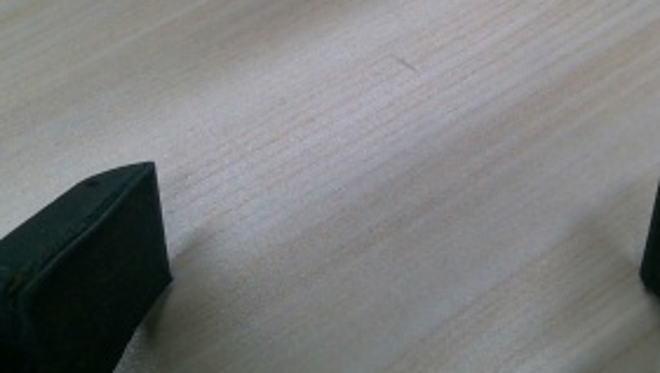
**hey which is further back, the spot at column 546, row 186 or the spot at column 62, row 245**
The spot at column 546, row 186.

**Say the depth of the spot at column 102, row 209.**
~7.8 centimeters.

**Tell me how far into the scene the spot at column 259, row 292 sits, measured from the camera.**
~12.4 centimeters.

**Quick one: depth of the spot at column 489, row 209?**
~13.0 centimeters.

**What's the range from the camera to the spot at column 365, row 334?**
~11.9 centimeters.

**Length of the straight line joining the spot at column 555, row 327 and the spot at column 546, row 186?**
~3.7 centimeters.

